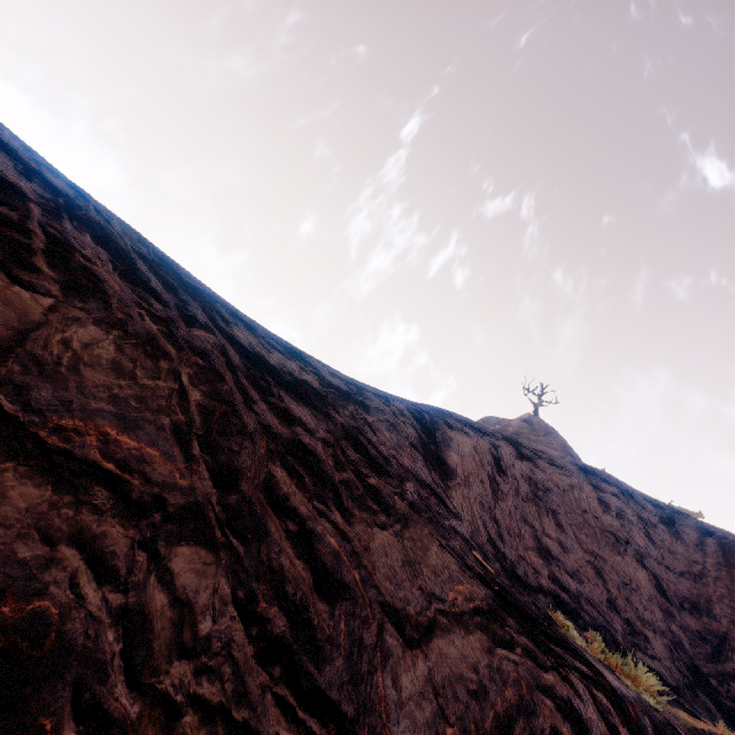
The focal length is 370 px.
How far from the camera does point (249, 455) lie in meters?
2.55

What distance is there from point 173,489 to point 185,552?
32cm

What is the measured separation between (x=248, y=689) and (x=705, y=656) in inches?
492

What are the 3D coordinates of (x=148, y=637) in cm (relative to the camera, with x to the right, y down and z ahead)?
(-79, 98, 133)

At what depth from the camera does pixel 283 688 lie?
1642mm

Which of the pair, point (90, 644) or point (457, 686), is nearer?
point (90, 644)

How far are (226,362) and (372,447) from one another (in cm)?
224

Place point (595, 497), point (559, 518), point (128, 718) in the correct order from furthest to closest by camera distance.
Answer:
point (595, 497) > point (559, 518) > point (128, 718)

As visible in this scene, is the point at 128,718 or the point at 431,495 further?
the point at 431,495

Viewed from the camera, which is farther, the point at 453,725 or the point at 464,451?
the point at 464,451

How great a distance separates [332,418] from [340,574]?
6.78 ft

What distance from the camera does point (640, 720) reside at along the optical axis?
3.50 metres

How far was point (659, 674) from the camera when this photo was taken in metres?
7.24

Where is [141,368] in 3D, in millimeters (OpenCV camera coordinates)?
(-1380, 4, 2248)

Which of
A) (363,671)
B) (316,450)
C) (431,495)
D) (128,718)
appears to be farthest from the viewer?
(431,495)

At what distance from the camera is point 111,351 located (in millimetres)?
2121

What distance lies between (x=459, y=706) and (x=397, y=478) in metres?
2.39

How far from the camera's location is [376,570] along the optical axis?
2.77 meters

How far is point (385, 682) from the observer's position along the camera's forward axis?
2.09 meters

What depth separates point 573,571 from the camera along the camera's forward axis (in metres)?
8.41

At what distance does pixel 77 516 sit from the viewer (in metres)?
1.40

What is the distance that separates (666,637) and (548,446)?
13386 millimetres

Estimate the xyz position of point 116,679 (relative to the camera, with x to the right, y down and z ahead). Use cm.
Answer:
(-81, 100, 118)
